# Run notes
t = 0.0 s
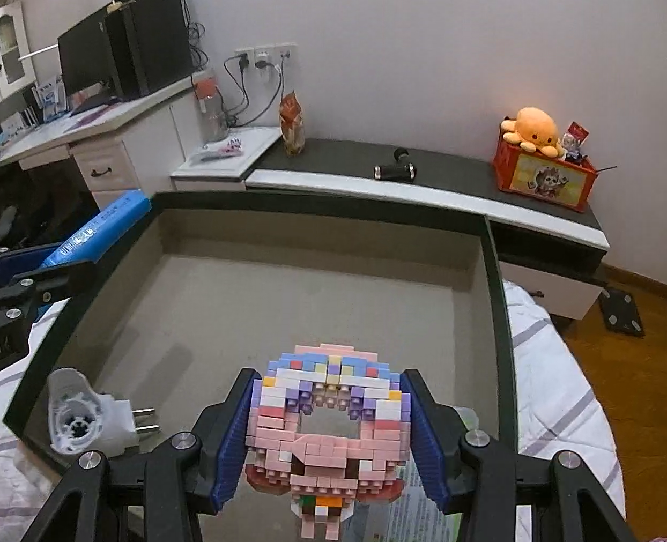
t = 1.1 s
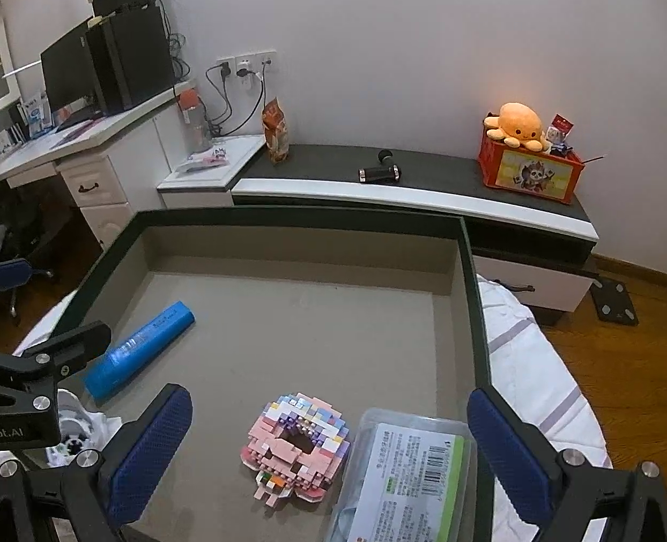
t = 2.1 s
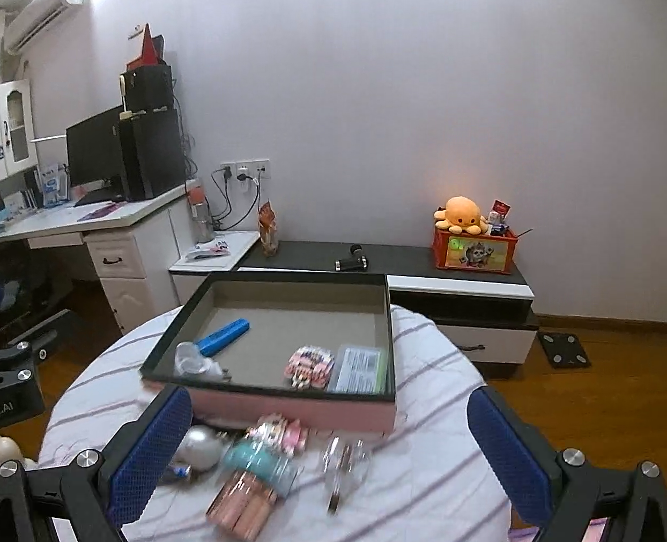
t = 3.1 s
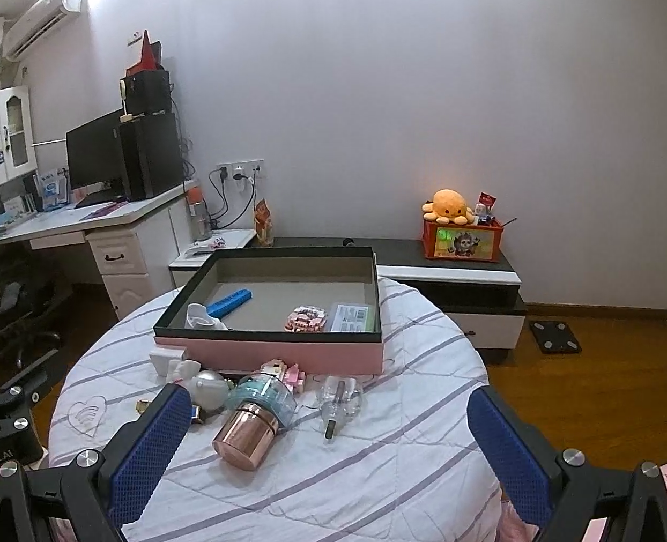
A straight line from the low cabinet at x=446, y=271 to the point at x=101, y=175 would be 173.1 cm long.
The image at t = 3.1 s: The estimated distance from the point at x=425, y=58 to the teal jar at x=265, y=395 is 139.8 cm.
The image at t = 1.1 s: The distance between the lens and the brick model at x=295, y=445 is 15.5 cm.
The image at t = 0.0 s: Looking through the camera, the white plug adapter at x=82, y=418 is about 13.2 cm away.
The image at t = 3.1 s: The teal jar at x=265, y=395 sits 28.3 cm from the camera.
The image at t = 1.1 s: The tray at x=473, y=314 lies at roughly 17.4 cm from the camera.
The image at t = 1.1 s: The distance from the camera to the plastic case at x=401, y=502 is 11.7 cm.
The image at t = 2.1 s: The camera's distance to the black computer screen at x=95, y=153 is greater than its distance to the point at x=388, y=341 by 91.7 cm.
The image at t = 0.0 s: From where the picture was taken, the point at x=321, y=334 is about 21.6 cm away.
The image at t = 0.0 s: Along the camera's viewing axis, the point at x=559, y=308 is 93.2 cm out.
